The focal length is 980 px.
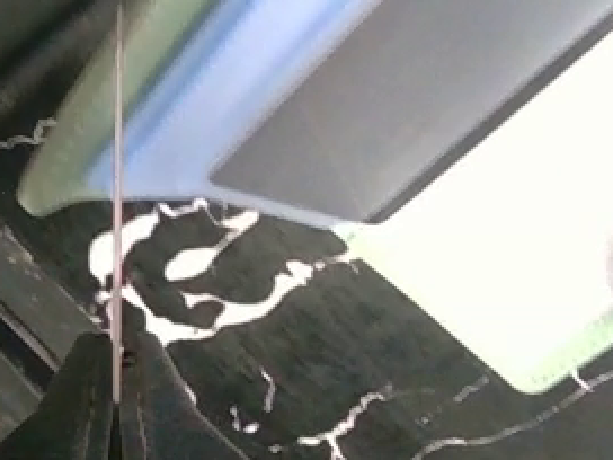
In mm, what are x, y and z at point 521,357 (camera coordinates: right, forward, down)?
(47, 233, 29)

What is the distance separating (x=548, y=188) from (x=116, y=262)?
0.10 m

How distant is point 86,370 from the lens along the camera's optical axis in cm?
12.0

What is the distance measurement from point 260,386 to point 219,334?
0.060 feet

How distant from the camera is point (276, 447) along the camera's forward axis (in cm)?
26.8

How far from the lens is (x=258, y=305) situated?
0.811 ft

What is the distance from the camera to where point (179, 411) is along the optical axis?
0.353 ft

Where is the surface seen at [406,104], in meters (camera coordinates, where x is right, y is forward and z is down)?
(0.018, 0.195, -0.024)

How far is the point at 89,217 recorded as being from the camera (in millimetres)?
241

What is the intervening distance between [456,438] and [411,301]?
0.139ft

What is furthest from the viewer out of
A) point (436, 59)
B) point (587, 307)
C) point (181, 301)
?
point (181, 301)

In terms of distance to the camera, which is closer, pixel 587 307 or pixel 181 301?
pixel 587 307

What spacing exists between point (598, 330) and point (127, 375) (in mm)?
136

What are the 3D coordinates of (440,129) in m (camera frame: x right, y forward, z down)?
(0.026, 0.203, -0.020)

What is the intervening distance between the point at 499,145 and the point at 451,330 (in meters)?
0.05

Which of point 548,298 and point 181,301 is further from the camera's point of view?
point 181,301

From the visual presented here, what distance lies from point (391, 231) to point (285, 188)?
0.105ft

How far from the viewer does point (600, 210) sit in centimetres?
21.5

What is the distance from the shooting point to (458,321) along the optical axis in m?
0.23

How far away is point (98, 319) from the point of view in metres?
0.26

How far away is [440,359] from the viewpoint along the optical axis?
24.6cm

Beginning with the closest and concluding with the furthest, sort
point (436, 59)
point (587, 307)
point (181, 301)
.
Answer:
point (436, 59), point (587, 307), point (181, 301)
